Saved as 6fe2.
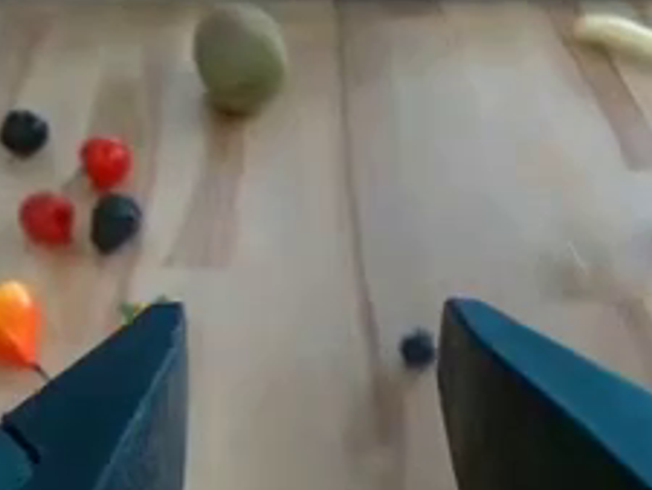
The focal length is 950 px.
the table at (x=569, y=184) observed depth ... 469 millimeters.
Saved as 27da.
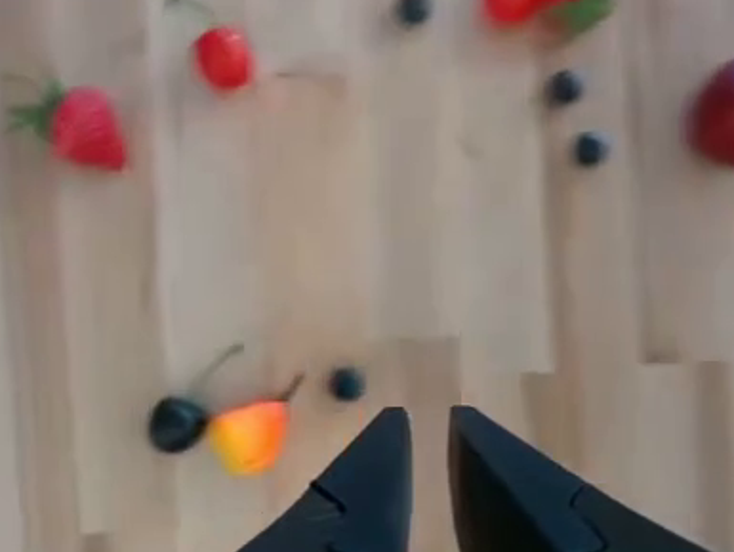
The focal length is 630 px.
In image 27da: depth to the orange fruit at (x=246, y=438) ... 259 millimeters.
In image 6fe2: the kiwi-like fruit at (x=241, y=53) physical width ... 49 millimeters.
